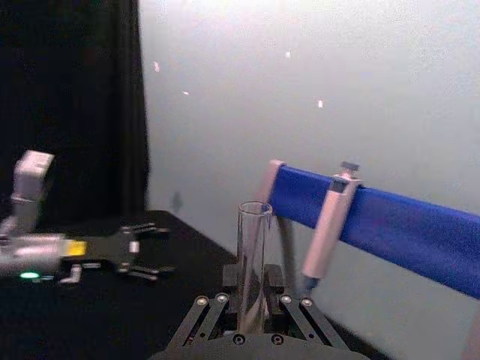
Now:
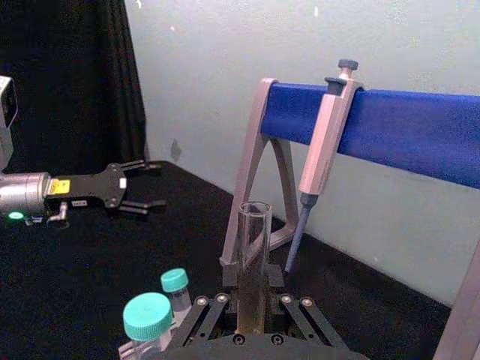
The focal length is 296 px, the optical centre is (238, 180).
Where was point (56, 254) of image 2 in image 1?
[56, 309]
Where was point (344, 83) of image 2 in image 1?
[347, 183]
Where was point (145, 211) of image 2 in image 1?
[154, 277]
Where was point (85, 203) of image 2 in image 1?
[96, 266]
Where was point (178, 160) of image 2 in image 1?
[179, 212]
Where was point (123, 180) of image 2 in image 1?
[134, 244]
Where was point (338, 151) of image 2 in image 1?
[340, 238]
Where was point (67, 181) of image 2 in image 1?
[83, 244]
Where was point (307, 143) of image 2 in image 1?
[311, 227]
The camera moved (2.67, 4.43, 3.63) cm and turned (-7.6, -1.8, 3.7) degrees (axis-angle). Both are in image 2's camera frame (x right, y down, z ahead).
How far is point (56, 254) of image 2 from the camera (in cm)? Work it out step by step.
Same point in image 1: (56, 309)
Lens distortion: small
Without the rotation = (56, 309) rotated by (7.6, 1.8, -3.7) degrees = (84, 273)
Parallax in x = 84 - 56 = 28 px
Pixels from centre = 84 - 238 = -154 px
Depth = (focal length × move right - pixels from centre × move ahead) / parallax = (296 × 2.67 - (-154) × 3.63) / 28 = (790.32 - (-559.02)) / 28 = 1349.34 / 28 = 48.2 cm
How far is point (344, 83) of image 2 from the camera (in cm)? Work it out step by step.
Same point in image 1: (347, 183)
Lens distortion: small
Without the rotation = (347, 183) rotated by (7.6, 1.8, -3.7) degrees = (357, 136)
Parallax in y = 136 - 83 = 53 px
Pixels from centre = 136 - 180 = -44 px
Depth = (focal length × move down - pixels from centre × move ahead) / parallax = (296 × 4.43 - (-44) × 3.63) / 53 = (1311.28 - (-159.72)) / 53 = 1471 / 53 = 27.8 cm
